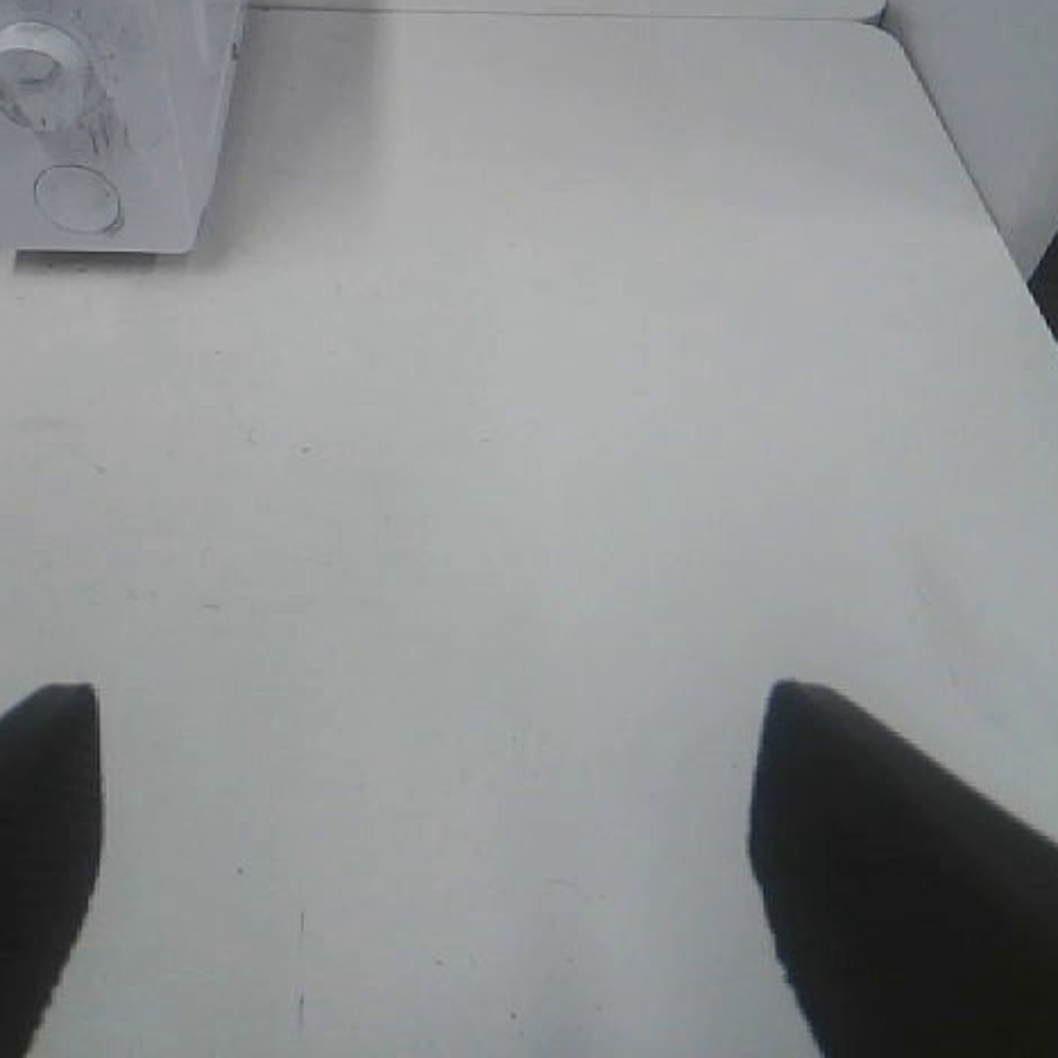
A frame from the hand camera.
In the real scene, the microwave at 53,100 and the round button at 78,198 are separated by 6.0cm, point to point.
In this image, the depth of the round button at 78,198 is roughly 48.6cm.
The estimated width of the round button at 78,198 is 3.4cm.
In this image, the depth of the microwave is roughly 43.2cm.
